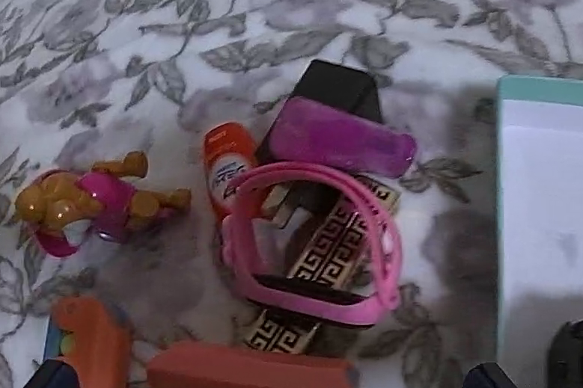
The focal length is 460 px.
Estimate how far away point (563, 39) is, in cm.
20.3
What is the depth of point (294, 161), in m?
0.145
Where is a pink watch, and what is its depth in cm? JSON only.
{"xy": [277, 291], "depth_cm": 14.6}
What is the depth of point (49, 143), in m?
0.266
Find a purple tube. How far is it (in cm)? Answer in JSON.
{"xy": [318, 132], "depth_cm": 13.8}
